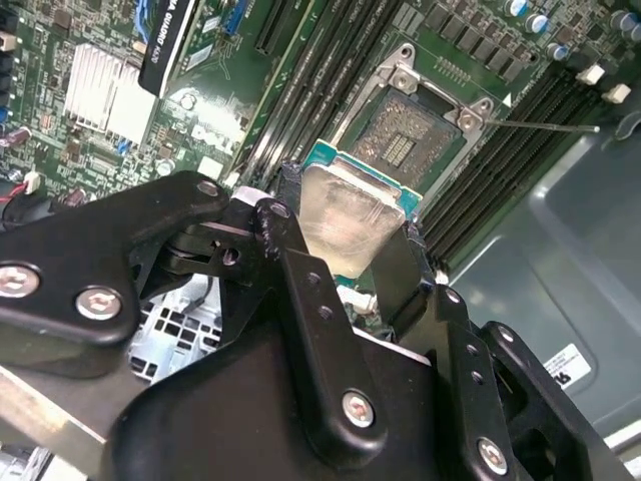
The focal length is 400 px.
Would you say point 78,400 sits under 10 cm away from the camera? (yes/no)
Yes.
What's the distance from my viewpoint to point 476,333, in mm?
Approx. 115 mm.
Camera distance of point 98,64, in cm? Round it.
Approx. 21 cm.
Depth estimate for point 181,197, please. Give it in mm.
Approx. 95 mm.
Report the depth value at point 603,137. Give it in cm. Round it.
Approx. 23 cm.
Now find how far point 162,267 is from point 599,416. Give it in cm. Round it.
Approx. 18 cm.
